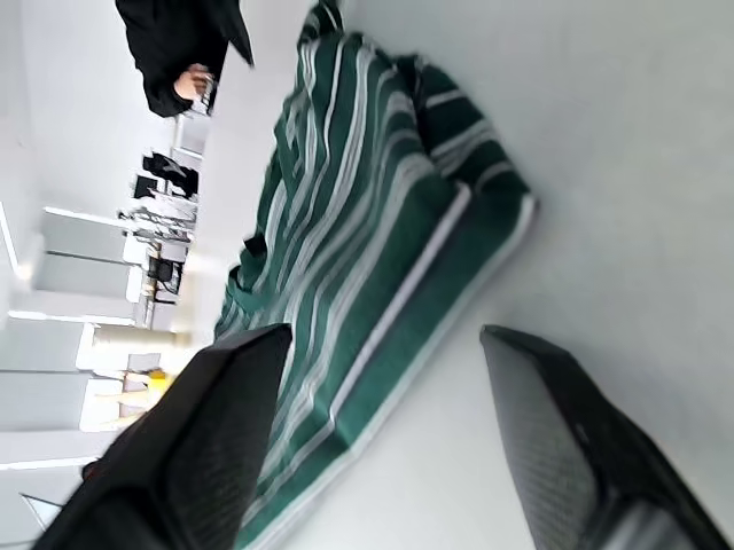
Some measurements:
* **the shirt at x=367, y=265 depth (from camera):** 5.2 inches.
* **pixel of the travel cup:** Not in frame.
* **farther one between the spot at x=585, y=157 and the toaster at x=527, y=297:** Not in this picture.
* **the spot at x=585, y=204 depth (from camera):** 3.6 inches.
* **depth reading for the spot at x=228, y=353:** 2.7 inches.
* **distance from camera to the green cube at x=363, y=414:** Not found.
